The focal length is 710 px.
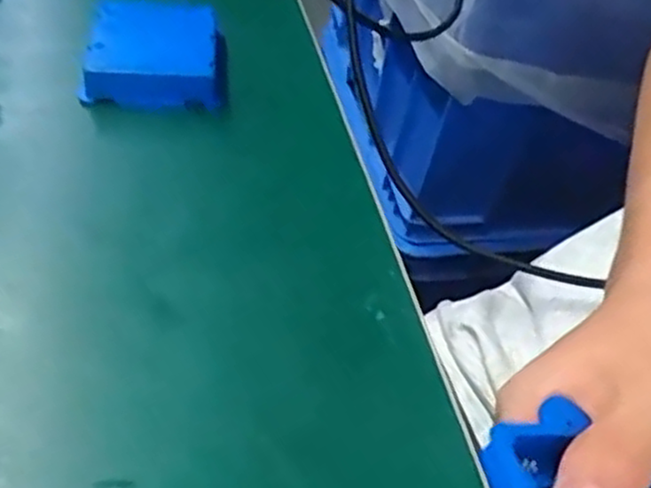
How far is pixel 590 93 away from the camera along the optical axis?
22.01 inches

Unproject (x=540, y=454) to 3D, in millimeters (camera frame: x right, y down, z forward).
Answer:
(67, 66, 225)

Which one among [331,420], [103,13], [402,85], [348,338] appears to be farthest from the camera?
[402,85]

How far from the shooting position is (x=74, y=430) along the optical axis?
0.21 m

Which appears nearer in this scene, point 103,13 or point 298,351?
point 298,351

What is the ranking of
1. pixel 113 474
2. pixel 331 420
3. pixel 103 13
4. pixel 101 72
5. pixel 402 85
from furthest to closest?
pixel 402 85
pixel 103 13
pixel 101 72
pixel 331 420
pixel 113 474

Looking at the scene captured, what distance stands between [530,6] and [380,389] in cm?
36.1

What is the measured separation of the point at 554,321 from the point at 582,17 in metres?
0.24

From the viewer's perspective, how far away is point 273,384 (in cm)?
23.1

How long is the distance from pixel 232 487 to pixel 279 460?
1.7cm

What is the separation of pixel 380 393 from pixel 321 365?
22 millimetres

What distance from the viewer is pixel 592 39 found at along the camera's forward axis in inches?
20.89

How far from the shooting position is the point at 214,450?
8.31 inches

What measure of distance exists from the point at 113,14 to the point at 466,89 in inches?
11.59

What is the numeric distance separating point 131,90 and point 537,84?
1.123 ft

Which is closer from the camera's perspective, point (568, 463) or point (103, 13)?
point (568, 463)

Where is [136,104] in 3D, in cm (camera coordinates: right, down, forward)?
(-8.6, -6.3, 31.7)

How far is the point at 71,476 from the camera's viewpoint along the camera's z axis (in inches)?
7.78

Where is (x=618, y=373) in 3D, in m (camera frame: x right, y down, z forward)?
(0.095, 0.043, 0.239)

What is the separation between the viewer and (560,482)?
21.0 cm

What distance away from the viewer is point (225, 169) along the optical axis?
32.2cm

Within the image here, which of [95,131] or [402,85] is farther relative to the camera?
[402,85]

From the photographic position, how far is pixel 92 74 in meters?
0.31
